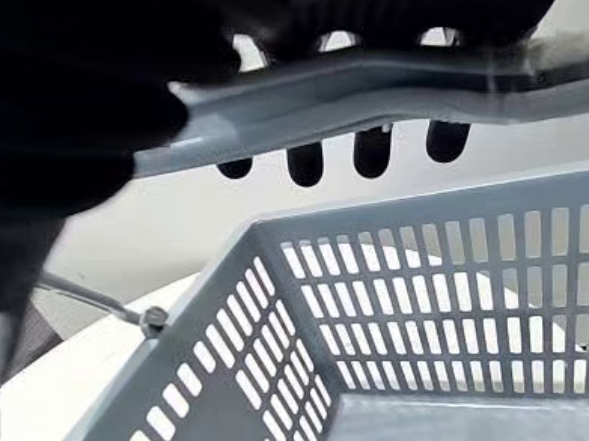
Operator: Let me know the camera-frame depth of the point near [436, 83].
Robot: 0.092m.
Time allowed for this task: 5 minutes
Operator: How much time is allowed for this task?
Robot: 5 minutes
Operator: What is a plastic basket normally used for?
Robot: It is used for holding, storing or carrying items.
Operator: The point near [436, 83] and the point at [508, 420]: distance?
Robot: 0.344m.
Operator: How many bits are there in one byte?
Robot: Eight bits
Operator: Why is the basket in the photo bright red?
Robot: The basket isn't red; it is grey.
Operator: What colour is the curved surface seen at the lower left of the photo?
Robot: White
